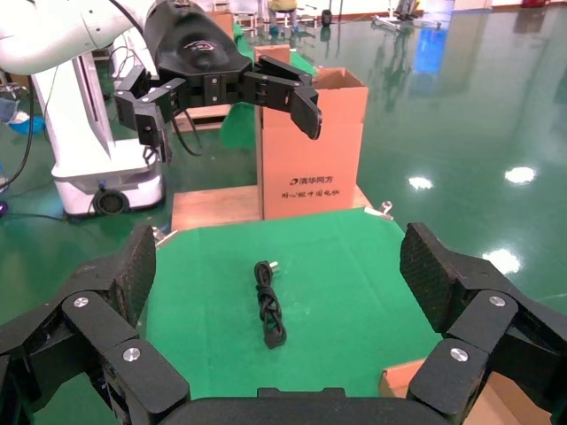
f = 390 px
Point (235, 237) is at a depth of 91.9 cm.
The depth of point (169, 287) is 77.7 cm.
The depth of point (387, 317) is 72.1 cm.
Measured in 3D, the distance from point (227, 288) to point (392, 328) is 32.1 cm.
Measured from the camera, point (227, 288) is 77.8 cm away.
